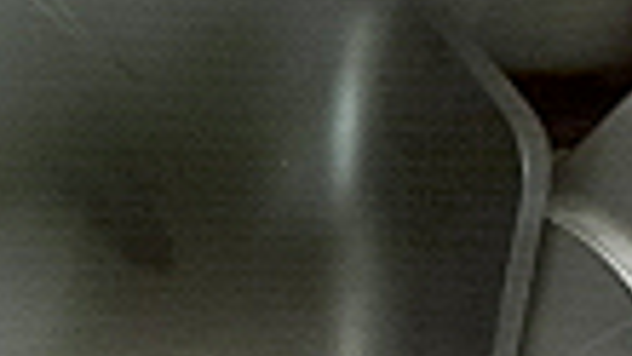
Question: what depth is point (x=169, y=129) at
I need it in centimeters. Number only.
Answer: 13.4

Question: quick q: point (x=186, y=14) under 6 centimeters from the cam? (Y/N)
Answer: N

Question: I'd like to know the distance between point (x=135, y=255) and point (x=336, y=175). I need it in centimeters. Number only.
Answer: 6.3

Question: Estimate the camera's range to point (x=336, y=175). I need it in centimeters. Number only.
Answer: 15.9

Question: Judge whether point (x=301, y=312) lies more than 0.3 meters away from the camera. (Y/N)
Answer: N

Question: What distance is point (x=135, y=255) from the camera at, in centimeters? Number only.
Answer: 13.5

